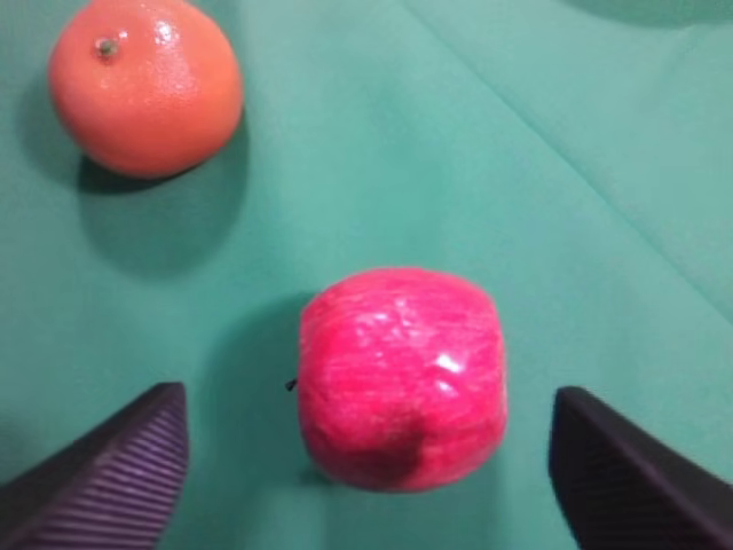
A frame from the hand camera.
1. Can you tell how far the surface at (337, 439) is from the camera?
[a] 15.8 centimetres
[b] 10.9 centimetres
[a] 15.8 centimetres
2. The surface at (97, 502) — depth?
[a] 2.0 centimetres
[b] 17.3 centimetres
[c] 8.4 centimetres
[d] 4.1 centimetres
[c] 8.4 centimetres
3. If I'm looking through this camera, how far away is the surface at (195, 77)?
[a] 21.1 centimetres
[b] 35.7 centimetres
[a] 21.1 centimetres
